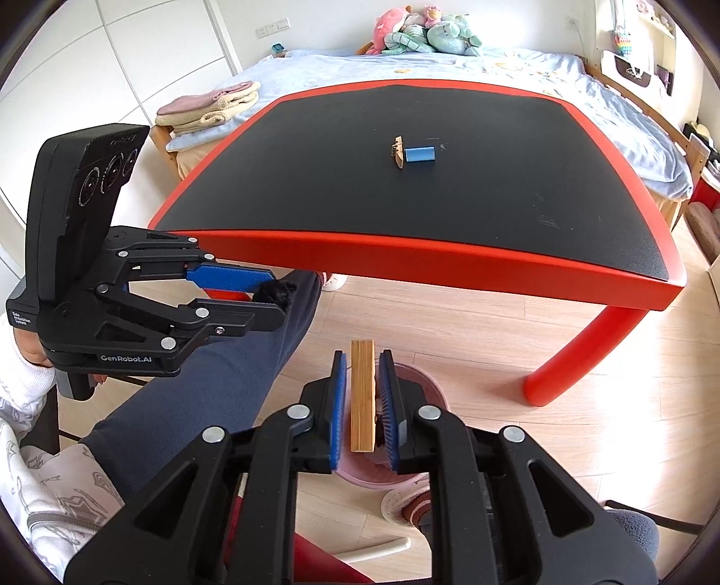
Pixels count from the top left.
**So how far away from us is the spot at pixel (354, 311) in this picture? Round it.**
29 in

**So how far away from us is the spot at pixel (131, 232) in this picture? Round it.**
5 in

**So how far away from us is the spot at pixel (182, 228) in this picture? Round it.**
12 in

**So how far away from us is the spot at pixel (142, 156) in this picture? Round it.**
40 in

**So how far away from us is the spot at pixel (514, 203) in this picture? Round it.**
8 in

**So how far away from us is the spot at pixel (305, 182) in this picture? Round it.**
11 in

